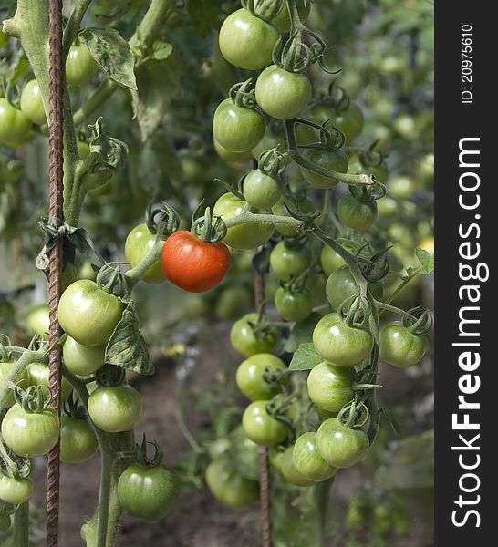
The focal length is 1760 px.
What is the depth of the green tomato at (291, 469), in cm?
140.3
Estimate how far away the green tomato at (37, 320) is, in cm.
175.9
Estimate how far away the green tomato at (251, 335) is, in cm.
149.2
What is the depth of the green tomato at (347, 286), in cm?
126.5
